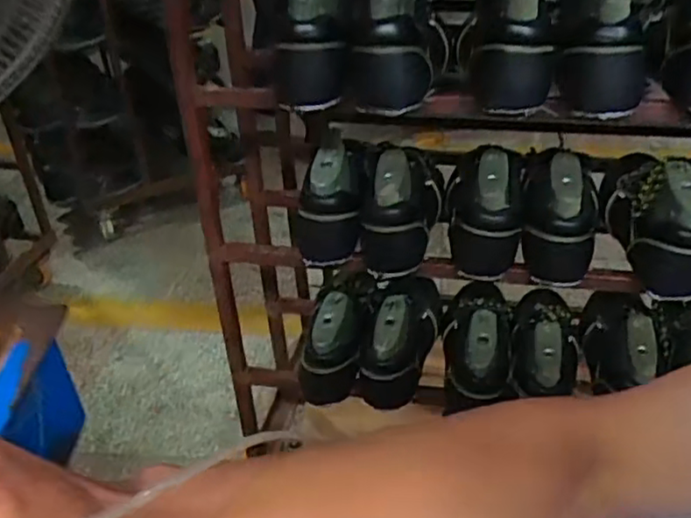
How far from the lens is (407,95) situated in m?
0.690

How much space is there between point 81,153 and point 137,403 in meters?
0.668

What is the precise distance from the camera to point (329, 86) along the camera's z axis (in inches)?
27.25

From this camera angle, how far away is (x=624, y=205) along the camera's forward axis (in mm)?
797

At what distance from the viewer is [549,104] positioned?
0.618 m

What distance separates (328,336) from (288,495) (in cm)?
58.0

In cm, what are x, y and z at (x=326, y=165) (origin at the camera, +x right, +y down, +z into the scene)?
(-2.2, -11.0, 77.9)

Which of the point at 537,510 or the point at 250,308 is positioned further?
the point at 250,308

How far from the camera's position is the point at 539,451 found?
12.34 inches

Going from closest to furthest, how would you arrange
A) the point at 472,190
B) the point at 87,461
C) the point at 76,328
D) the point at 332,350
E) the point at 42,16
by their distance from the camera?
1. the point at 42,16
2. the point at 472,190
3. the point at 332,350
4. the point at 87,461
5. the point at 76,328

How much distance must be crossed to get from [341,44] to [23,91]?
1.212 metres

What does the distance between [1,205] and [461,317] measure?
50.14 inches

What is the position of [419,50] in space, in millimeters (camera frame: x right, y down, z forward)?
(70, -197, 620)

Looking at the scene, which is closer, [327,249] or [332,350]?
[327,249]

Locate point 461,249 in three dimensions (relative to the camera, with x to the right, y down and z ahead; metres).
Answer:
(0.134, -0.011, 0.754)

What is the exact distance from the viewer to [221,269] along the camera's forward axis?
0.865m

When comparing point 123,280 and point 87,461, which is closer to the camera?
point 87,461

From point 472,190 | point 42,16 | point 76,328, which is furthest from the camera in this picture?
point 76,328

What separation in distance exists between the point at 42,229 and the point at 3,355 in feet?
4.827

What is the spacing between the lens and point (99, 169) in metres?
1.729

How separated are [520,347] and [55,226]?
5.099 ft

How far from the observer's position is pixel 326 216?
0.758 metres

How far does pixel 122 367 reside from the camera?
1499 mm
